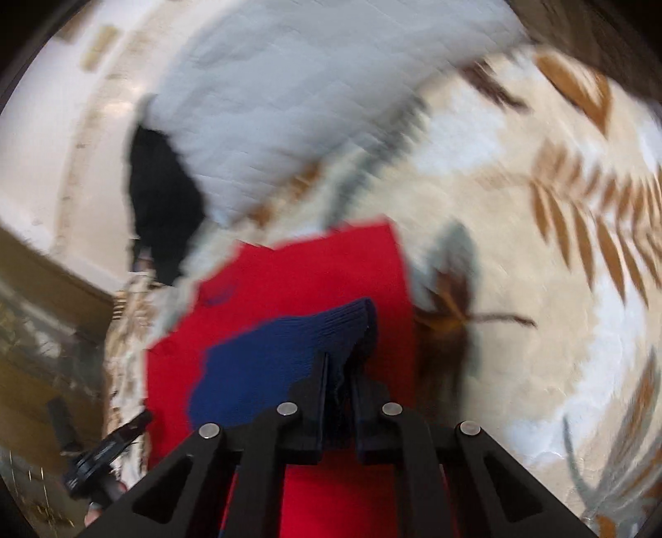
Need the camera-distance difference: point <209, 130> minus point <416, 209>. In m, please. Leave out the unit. 0.073
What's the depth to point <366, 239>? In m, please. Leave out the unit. 0.184
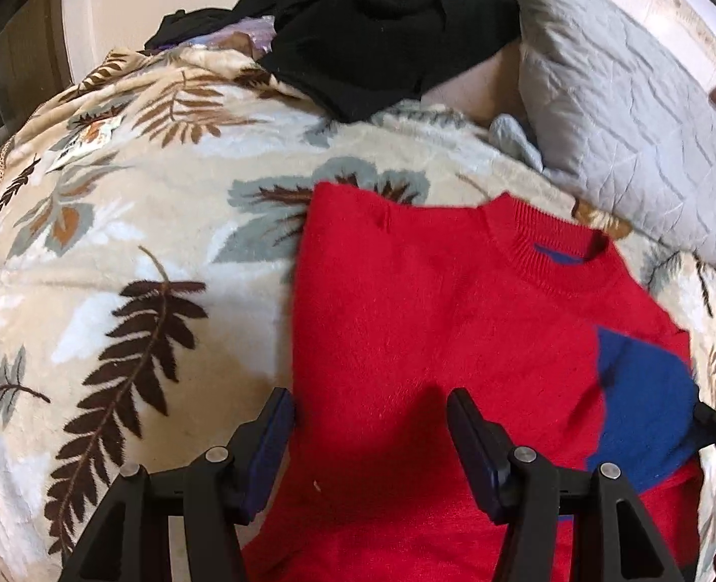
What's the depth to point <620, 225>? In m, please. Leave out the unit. 0.279
